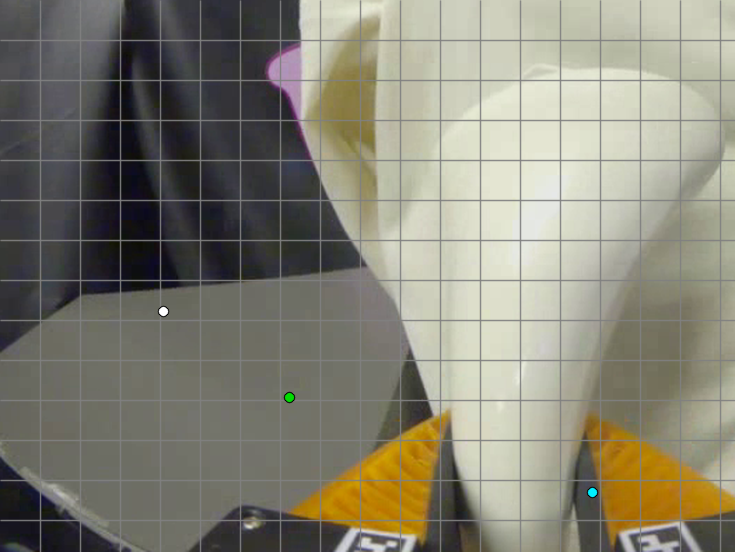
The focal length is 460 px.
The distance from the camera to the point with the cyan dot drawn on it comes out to 8.5cm.
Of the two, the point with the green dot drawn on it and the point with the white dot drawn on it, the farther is the point with the white dot drawn on it.
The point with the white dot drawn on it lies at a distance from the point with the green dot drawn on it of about 24.2cm.
